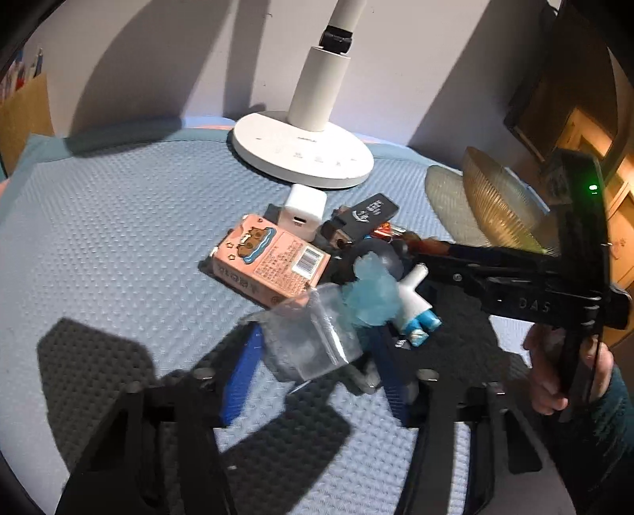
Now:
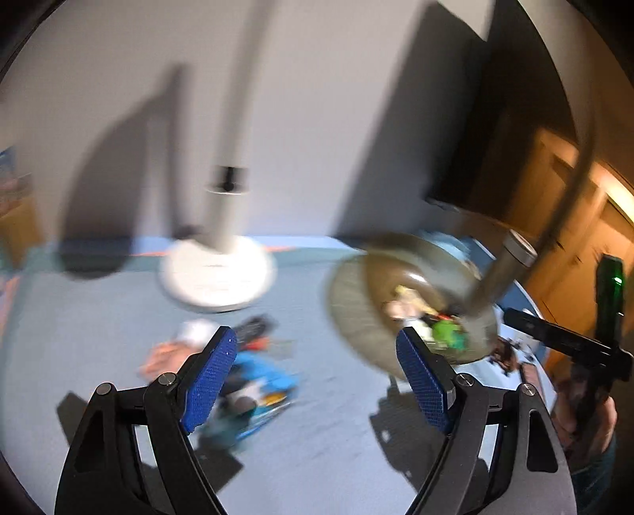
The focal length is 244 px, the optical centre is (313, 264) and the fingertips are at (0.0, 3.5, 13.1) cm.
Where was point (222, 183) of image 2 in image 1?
[324, 46]
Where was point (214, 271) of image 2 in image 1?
[305, 143]
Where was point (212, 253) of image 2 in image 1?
[296, 127]
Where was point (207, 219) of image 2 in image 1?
[301, 82]
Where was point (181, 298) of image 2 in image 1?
[263, 167]
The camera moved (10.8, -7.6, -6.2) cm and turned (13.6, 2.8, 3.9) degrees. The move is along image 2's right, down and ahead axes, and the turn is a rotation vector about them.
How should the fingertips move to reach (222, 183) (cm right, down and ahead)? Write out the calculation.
Match in image 1: (324, 46)
Lens distortion: too large to triangulate
Estimated depth ≈ 28.6 cm
Right of the camera ≈ -11.8 cm
Down from the camera ≈ -10.5 cm
Offset = (right, down, depth) - fingertips = (-11.8, -10.5, 28.6) - (0.0, 3.5, 13.1) = (-11.8, -14.0, 15.5) cm
Between the fingers? no
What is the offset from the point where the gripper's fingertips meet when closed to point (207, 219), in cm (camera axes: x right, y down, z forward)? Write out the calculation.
Match in image 1: (301, 82)
Lens distortion: noticeable, but triangulation still works here
With the camera's turn undone = (301, 82) rotated by (-13.6, -2.8, -3.9) degrees = (282, 161)
Parallax in x = 282 - 207 = 75 px
Pixels from centre = 282 - 313 = -31 px
Depth = (focal length × move right - pixels from centre × move ahead) / parallax = (244 × 10.8 - (-31) × (-6.2)) / 75 = (2635.2 - 192.2) / 75 = 2443 / 75 = 32.6 cm
Right of the camera ≈ -15.4 cm
Down from the camera ≈ -6.6 cm
Offset = (right, down, depth) - fingertips = (-15.4, -6.6, 32.6) - (0.0, 3.5, 13.1) = (-15.4, -10.1, 19.5) cm
Between the fingers? no
